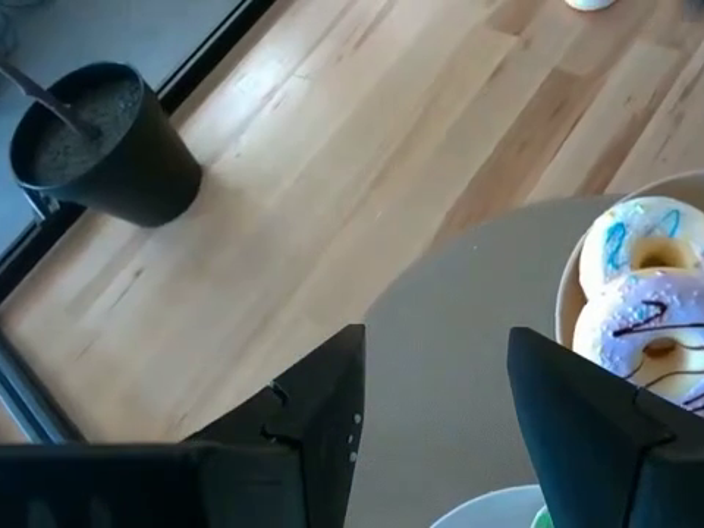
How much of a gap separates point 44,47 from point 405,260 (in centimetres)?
273.4

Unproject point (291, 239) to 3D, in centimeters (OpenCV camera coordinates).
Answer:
(-4.8, -2.0, 39.3)

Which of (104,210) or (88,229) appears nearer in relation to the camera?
(104,210)

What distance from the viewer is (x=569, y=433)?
0.074m

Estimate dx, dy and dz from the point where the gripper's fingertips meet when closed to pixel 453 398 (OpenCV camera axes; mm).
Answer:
(43, 65, 188)

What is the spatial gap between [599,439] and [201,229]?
0.407 m

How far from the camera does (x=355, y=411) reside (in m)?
0.091

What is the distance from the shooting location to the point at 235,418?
6.5 cm

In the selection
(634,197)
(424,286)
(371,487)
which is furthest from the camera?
(424,286)

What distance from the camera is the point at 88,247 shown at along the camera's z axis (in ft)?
1.542

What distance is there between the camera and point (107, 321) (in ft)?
1.392

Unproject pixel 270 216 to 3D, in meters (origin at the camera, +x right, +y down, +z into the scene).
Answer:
(-0.067, -0.040, 0.410)

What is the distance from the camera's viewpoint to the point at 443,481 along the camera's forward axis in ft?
0.912

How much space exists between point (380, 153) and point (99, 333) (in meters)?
0.282

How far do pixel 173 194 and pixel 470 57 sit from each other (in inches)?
11.14

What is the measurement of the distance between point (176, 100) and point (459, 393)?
0.413 m

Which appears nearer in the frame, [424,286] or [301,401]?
[301,401]

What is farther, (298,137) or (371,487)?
(298,137)

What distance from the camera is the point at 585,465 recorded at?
0.226 ft

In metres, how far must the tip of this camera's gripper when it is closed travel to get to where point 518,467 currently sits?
0.201

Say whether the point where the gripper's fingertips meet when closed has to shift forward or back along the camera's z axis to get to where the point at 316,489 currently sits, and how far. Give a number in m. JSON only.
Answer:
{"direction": "back", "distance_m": 0.042}

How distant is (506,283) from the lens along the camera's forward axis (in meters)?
0.313

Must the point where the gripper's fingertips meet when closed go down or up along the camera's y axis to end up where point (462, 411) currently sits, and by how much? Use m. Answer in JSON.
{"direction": "down", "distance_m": 0.072}

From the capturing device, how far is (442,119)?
1.277 feet

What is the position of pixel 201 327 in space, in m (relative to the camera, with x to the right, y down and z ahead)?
(-0.117, 0.050, 0.388)

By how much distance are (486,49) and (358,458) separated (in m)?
0.346

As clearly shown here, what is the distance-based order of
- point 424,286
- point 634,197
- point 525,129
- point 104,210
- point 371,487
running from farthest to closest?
point 104,210
point 525,129
point 424,286
point 371,487
point 634,197
